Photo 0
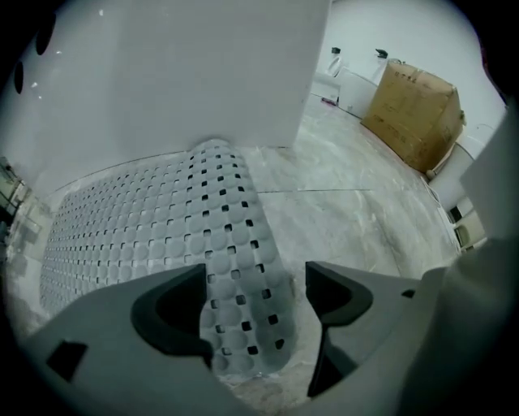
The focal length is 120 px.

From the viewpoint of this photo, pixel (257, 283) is 11.6 cm away.
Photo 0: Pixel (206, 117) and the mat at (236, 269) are 27.1 cm apart.
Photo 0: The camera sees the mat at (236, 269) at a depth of 12.3 cm.
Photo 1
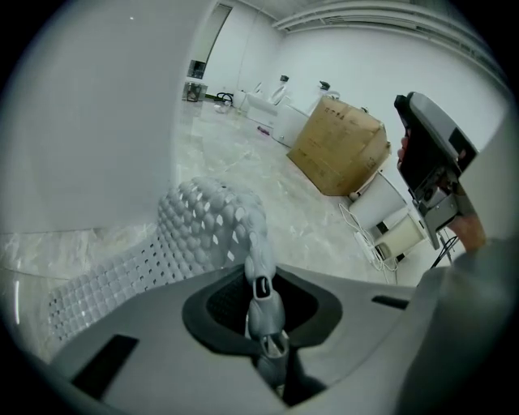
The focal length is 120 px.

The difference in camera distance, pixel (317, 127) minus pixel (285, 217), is 28.5 cm.
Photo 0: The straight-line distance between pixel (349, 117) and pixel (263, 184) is 120.9 cm.
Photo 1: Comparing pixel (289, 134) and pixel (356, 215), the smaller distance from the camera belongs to pixel (356, 215).
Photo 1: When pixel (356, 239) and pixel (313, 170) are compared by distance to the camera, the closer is pixel (356, 239).
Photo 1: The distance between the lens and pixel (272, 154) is 98.2 cm.
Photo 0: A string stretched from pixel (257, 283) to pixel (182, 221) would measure 12.3 cm.
